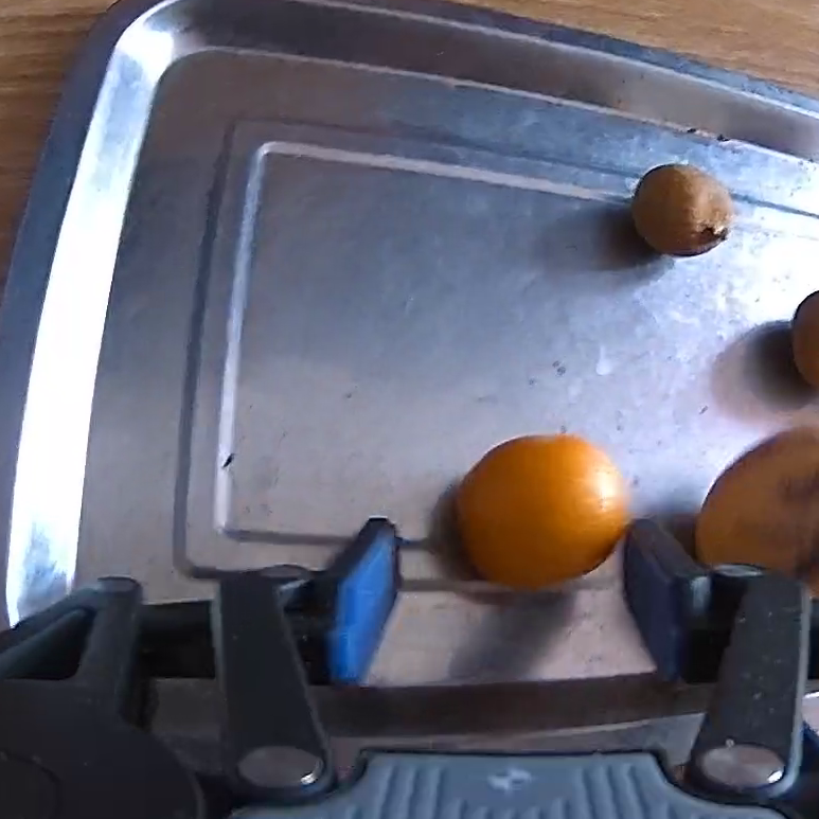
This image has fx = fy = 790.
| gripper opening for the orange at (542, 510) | 0.037 m |
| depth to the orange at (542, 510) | 0.158 m |
